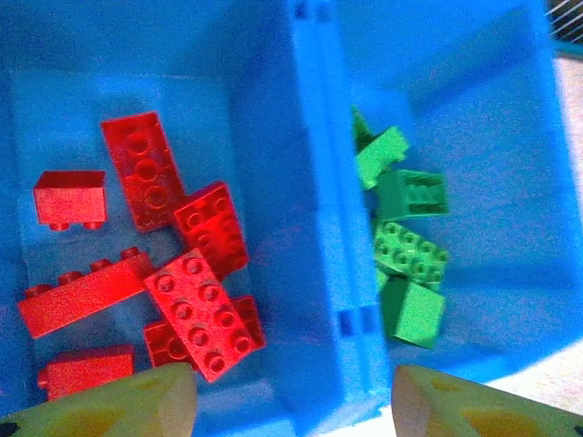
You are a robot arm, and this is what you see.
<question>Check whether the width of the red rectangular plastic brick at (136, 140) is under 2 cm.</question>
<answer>no</answer>
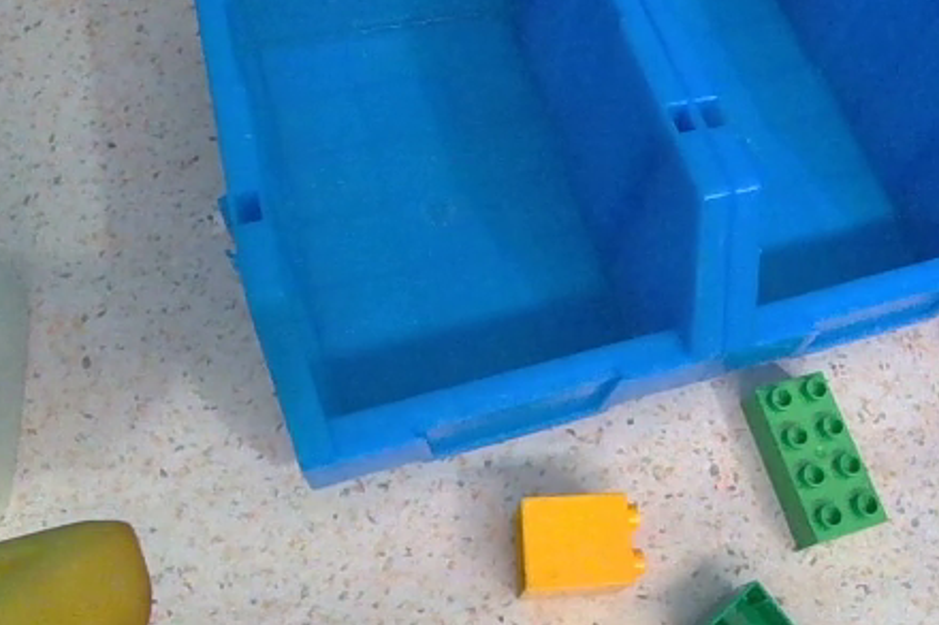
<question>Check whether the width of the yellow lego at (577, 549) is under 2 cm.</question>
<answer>no</answer>
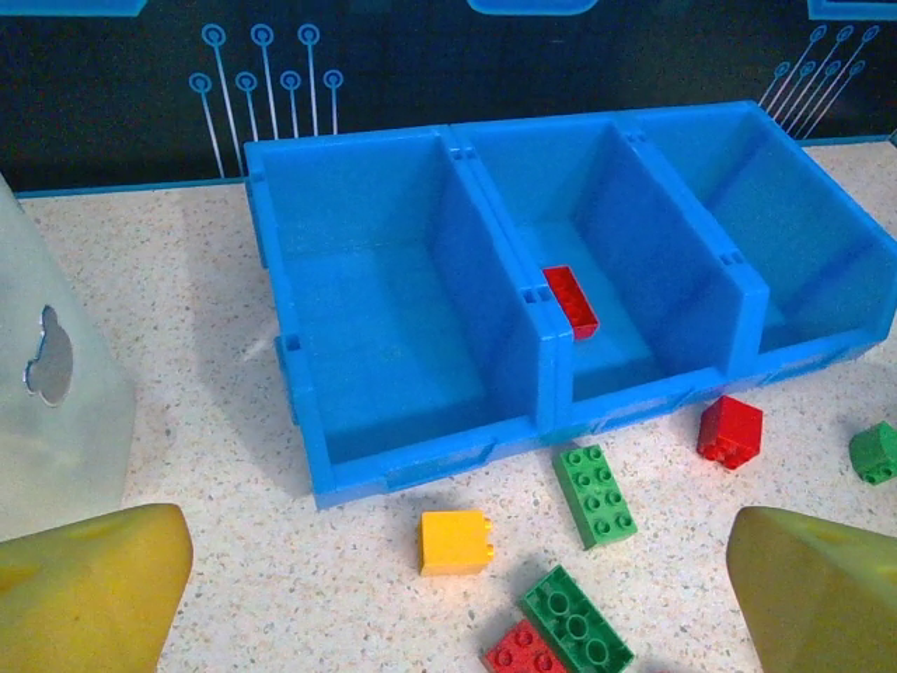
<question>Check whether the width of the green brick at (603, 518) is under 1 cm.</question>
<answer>no</answer>
